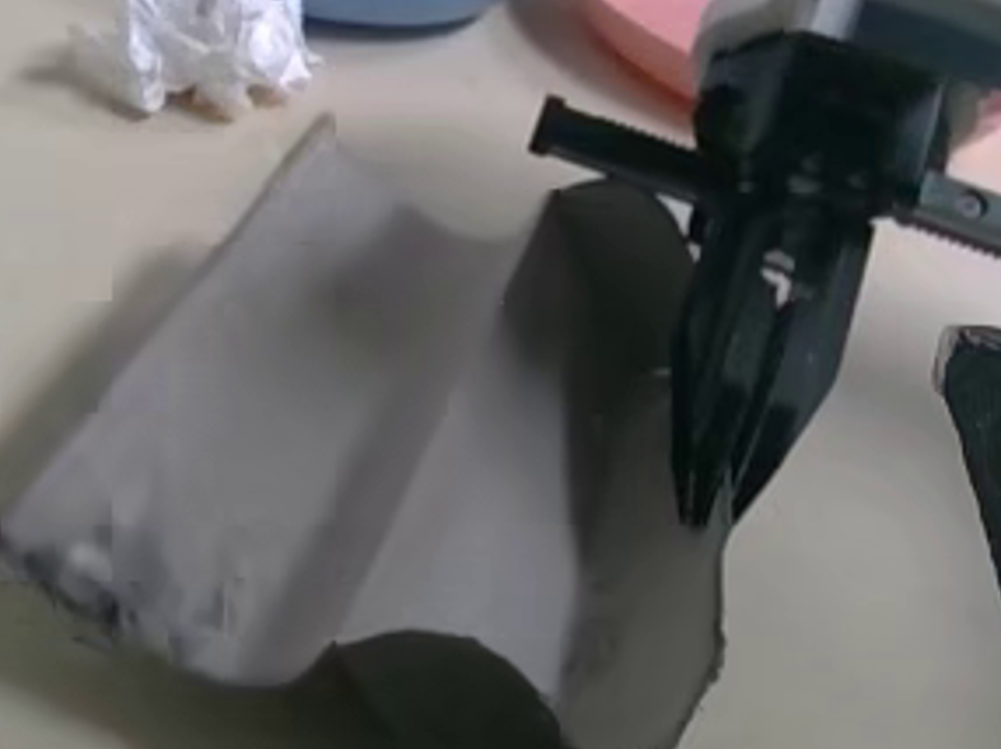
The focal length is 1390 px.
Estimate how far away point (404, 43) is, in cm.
51.9
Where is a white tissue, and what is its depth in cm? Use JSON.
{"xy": [208, 33], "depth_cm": 43.3}
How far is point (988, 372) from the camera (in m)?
0.10
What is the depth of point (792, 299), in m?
0.27
